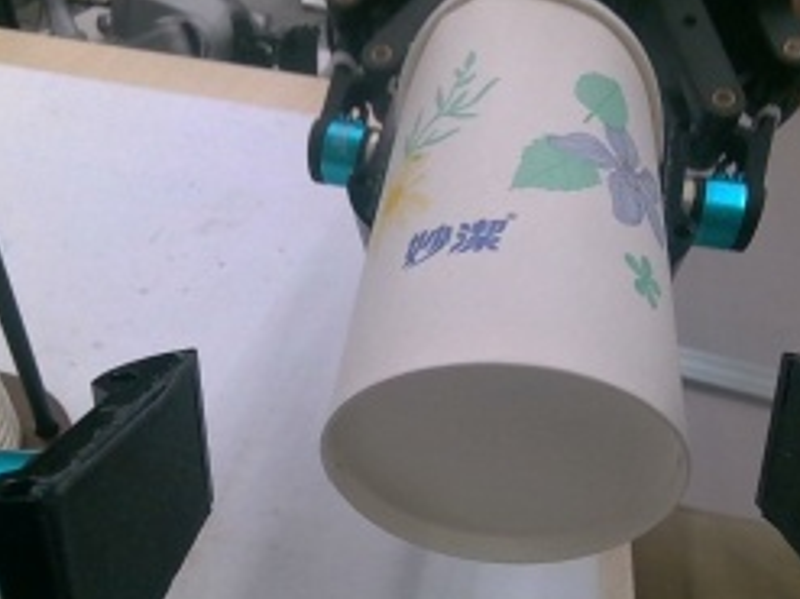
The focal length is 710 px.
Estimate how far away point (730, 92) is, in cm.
15.7
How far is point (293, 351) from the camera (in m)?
0.324
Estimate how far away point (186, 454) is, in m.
0.095
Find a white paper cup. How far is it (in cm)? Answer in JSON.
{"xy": [503, 448], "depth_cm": 9.7}
